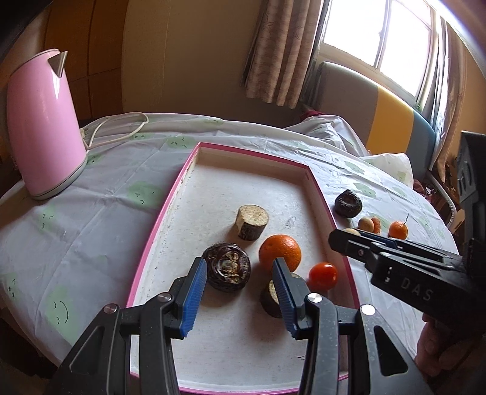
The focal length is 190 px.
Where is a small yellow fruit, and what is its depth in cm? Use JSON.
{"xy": [365, 224], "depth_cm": 24.0}
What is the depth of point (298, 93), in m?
0.874
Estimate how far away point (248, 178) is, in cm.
27.9
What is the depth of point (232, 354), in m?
0.114
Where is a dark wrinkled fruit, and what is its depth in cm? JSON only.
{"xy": [228, 263], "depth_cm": 14.7}
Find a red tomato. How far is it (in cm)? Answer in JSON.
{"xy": [323, 276], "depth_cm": 15.6}
